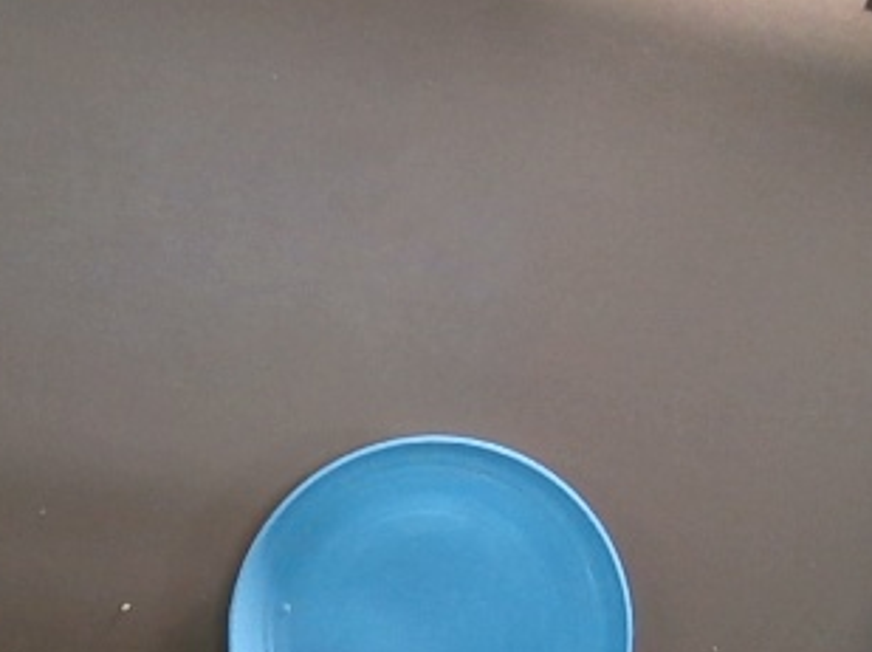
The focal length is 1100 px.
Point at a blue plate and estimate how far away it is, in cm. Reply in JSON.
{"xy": [433, 596], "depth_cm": 55.3}
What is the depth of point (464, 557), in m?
0.552
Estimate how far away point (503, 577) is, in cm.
55.3
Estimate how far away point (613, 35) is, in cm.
54.8
